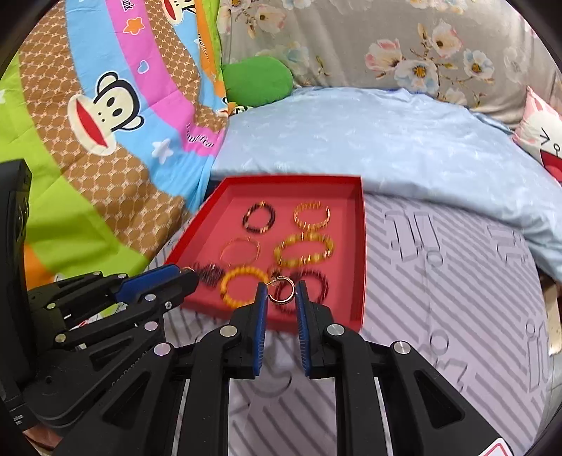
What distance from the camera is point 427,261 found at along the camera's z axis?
24.6 centimetres

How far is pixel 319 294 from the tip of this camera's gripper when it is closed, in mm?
129

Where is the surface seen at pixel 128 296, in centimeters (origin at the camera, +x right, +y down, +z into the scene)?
(-10.5, 4.1, 11.7)

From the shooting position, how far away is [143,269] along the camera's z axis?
330 millimetres

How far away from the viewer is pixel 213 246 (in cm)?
33.3

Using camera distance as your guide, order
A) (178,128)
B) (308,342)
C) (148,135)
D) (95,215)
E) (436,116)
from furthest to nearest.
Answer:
(436,116)
(178,128)
(148,135)
(95,215)
(308,342)

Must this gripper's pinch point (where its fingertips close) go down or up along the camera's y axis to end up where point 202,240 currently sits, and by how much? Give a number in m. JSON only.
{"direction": "up", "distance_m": 0.029}

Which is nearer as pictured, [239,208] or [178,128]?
[239,208]

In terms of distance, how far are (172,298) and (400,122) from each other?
699mm

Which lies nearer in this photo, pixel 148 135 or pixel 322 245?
pixel 322 245

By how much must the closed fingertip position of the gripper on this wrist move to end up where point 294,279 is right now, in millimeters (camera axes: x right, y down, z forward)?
(14, 16, 135)

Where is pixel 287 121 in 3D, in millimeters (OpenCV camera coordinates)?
(17, -353, 603)

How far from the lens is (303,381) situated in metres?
0.18

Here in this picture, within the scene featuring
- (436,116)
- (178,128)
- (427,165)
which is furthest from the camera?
(436,116)

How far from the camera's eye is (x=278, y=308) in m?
0.24

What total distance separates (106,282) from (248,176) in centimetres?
30.5

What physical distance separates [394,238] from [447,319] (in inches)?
5.51

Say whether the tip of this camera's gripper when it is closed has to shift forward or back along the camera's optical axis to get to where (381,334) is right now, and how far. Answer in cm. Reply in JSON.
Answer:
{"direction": "forward", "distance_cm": 6.8}

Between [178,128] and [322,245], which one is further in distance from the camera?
[178,128]

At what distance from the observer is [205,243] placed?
341 millimetres

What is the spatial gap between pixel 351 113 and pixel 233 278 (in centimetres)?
62.6

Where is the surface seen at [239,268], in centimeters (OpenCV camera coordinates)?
(-5.8, 4.4, 29.0)

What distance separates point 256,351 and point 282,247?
237 millimetres

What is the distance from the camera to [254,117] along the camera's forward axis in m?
0.70

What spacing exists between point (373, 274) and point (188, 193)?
382mm

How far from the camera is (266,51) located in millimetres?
801

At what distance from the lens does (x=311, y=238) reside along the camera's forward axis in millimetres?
308
